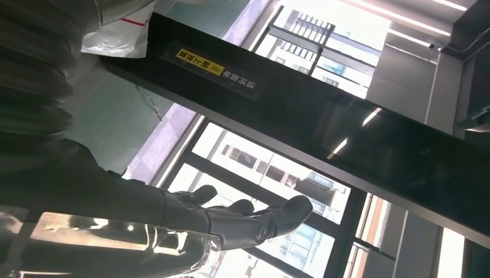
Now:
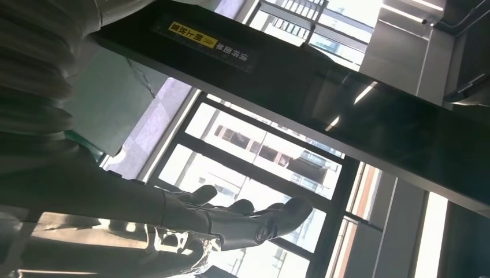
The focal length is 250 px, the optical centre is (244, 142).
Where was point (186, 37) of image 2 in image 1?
[193, 64]
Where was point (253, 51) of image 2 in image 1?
[260, 78]
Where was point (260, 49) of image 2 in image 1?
[267, 77]
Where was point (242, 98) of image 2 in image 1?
[248, 126]
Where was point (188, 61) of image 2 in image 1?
[194, 88]
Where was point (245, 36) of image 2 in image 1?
[252, 64]
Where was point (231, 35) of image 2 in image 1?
[238, 62]
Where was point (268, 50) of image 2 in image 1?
[276, 77]
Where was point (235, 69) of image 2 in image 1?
[241, 96]
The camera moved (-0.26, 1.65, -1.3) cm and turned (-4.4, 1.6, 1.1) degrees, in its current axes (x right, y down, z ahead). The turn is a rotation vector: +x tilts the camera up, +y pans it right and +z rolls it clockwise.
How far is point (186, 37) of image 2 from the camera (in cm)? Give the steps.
In image 1: (193, 64)
Lens distortion: small
Without the rotation = (193, 64) rotated by (4.4, -1.6, -1.1) degrees = (182, 43)
Parallax in y = 43 − 37 = 6 px, too small to triangulate
Depth ≈ 43.8 cm
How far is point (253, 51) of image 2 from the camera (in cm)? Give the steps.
In image 1: (260, 78)
Lens distortion: small
Without the rotation = (260, 78) rotated by (4.4, -1.6, -1.1) degrees = (252, 57)
Parallax in y = 57 − 51 = 6 px, too small to triangulate
Depth ≈ 43.7 cm
